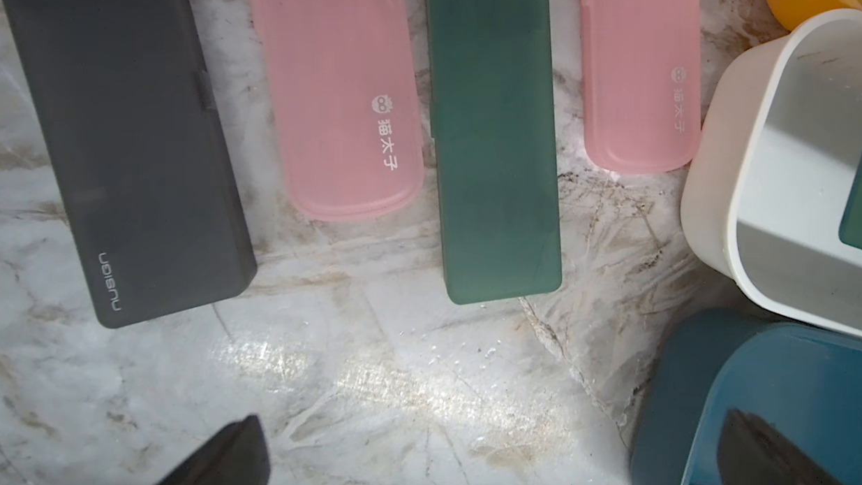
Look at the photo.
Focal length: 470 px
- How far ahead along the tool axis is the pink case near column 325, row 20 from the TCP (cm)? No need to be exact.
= 19
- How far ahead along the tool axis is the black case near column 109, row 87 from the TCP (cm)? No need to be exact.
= 15
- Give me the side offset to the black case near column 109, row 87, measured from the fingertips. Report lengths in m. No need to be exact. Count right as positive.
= -0.18
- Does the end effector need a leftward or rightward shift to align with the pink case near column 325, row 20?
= left
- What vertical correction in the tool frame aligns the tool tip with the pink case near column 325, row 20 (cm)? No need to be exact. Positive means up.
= 4
